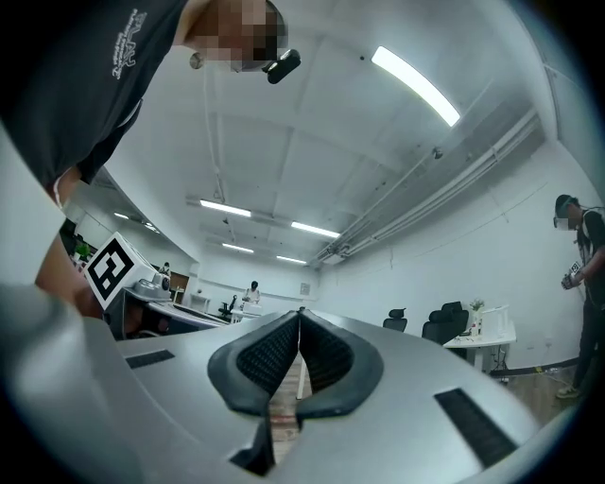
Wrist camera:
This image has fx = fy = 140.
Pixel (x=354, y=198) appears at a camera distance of 3.39 m.
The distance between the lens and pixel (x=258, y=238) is 5.57 m.
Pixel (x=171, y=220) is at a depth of 3.37 m.
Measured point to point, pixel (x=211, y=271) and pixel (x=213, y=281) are 0.42 m apart.
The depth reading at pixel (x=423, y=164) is 1.93 m.
